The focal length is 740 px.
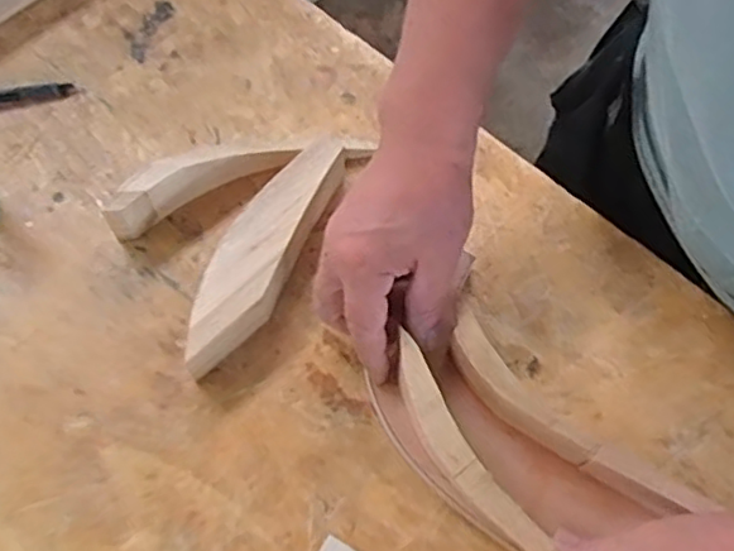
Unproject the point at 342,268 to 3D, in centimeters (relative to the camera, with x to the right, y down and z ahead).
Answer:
(-1.4, -0.4, 42.1)

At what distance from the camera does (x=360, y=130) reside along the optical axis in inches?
22.42

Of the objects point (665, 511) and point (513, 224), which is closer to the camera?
point (665, 511)

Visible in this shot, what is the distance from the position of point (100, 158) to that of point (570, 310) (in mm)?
360

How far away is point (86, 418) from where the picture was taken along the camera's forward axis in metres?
0.472

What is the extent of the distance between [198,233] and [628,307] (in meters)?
0.308

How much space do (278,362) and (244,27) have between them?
11.57 inches

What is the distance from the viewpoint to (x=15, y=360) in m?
0.485

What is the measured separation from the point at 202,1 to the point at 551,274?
14.44 inches

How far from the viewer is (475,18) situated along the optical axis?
1.274 ft

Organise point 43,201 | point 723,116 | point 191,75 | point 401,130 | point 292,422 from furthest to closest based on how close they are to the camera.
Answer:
point 191,75
point 43,201
point 292,422
point 401,130
point 723,116

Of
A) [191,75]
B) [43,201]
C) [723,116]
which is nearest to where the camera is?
[723,116]

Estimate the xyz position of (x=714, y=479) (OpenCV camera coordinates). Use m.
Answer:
(0.220, 0.129, 0.466)

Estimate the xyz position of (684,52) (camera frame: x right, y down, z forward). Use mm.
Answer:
(117, -82, 272)

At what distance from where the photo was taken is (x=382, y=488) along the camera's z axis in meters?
0.458

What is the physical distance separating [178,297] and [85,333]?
6.5cm

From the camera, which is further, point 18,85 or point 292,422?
point 18,85

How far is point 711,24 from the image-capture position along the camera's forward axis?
0.815ft

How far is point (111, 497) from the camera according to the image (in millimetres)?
455

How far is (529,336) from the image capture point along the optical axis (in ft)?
1.654

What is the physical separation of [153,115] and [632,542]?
0.442 m

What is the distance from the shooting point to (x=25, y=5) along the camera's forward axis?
621mm

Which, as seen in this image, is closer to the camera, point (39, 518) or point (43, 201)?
point (39, 518)
